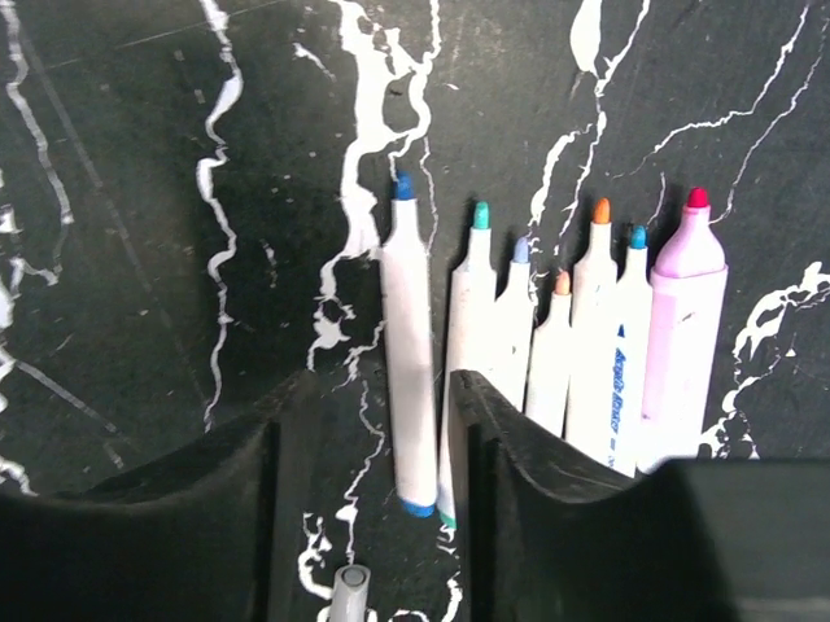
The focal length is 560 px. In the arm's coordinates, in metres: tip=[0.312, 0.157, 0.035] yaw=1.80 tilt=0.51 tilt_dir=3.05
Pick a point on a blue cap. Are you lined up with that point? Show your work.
Blue cap: pixel (403, 187)
Going straight down, the gripper lands at: (372, 347)
Offset right in the picture ≈ 0.008 m
Offset up in the picture ≈ 0.048 m
Picture right, in the arm's axes = (cos(yaw), sin(yaw)) = (cos(1.80), sin(1.80)) = (-0.227, 0.974)
Picture up, in the arm's axes = (-sin(yaw), cos(yaw)) = (-0.974, -0.227)
Move = offset right × picture right + offset up × picture up = 0.008 × (-0.227, 0.974) + 0.048 × (-0.974, -0.227) = (-0.049, -0.003) m
Target = tip + move = (0.312, 0.157) + (-0.049, -0.003) = (0.263, 0.154) m
Distance to move = √((-0.049)² + (-0.003)²) = 0.049 m
Lined up (within 0.02 m)? 0.049 ≥ 0.02, so no
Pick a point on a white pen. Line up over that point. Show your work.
White pen: pixel (403, 258)
Going straight down, the gripper lands at: (372, 347)
Offset right in the picture ≈ 0.009 m
Offset up in the picture ≈ 0.028 m
Picture right, in the arm's axes = (cos(yaw), sin(yaw)) = (cos(1.80), sin(1.80)) = (-0.227, 0.974)
Picture up, in the arm's axes = (-sin(yaw), cos(yaw)) = (-0.974, -0.227)
Move = offset right × picture right + offset up × picture up = 0.009 × (-0.227, 0.974) + 0.028 × (-0.974, -0.227) = (-0.029, 0.002) m
Target = tip + move = (0.312, 0.157) + (-0.029, 0.002) = (0.283, 0.159) m
Distance to move = √((-0.029)² + 0.002²) = 0.029 m
Lined up to begin with (within 0.02 m)? 0.029 ≥ 0.02, so no
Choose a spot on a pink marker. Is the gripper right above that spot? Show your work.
Pink marker: pixel (690, 264)
Going straight down, the gripper lands at: (372, 347)
Offset right in the picture ≈ 0.095 m
Offset up in the picture ≈ 0.024 m
Picture right, in the arm's axes = (cos(yaw), sin(yaw)) = (cos(1.80), sin(1.80)) = (-0.227, 0.974)
Picture up, in the arm's axes = (-sin(yaw), cos(yaw)) = (-0.974, -0.227)
Move = offset right × picture right + offset up × picture up = 0.095 × (-0.227, 0.974) + 0.024 × (-0.974, -0.227) = (-0.045, 0.087) m
Target = tip + move = (0.312, 0.157) + (-0.045, 0.087) = (0.267, 0.244) m
Distance to move = √((-0.045)² + 0.087²) = 0.098 m
Lined up (within 0.02 m)? 0.098 ≥ 0.02, so no
